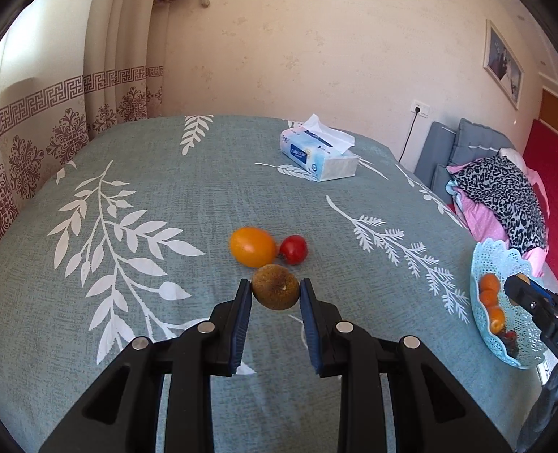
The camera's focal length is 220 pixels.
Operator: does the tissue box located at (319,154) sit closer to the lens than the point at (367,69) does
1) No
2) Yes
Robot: 2
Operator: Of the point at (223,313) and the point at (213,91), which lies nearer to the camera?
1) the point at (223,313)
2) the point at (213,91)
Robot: 1
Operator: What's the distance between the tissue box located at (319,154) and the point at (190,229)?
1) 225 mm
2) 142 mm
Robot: 1
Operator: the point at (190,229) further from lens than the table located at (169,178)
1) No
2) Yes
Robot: 1
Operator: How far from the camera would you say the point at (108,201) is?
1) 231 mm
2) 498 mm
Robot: 1
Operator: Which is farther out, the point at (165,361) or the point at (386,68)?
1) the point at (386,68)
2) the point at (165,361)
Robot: 1
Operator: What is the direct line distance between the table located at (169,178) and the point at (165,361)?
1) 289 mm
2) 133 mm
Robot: 1
